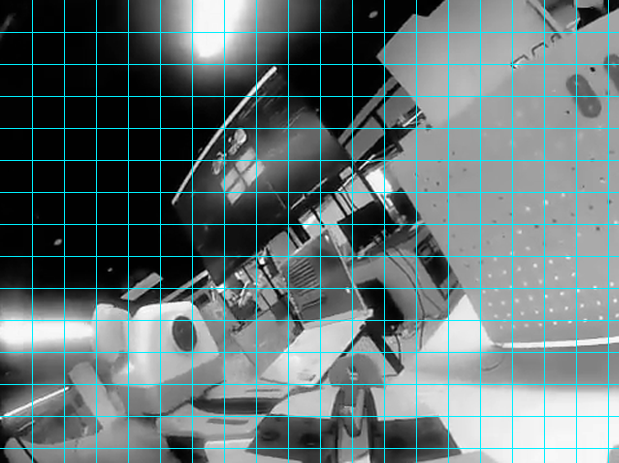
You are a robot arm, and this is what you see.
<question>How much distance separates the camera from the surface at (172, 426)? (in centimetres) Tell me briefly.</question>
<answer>I'd say 10.7 cm.</answer>
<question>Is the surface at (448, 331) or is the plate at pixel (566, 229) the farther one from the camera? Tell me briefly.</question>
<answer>I think the surface at (448, 331).</answer>
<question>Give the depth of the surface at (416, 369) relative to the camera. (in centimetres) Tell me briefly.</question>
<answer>Depth: 49.0 cm.</answer>
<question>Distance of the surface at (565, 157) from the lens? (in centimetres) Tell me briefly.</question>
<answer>18.0 cm or so.</answer>
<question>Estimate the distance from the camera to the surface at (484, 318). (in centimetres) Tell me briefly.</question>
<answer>It's roughly 37.1 cm from the lens.</answer>
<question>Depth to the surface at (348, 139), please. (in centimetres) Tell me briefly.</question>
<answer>Estimated at 467.6 cm.</answer>
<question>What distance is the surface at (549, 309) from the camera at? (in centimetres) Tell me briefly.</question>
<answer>The depth is 25.8 cm.</answer>
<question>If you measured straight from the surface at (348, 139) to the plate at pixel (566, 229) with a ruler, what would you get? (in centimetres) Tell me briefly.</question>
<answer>It's about 478.0 cm.</answer>
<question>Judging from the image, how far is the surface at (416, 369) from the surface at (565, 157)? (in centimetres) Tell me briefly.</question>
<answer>Roughly 48.8 cm in a straight line.</answer>
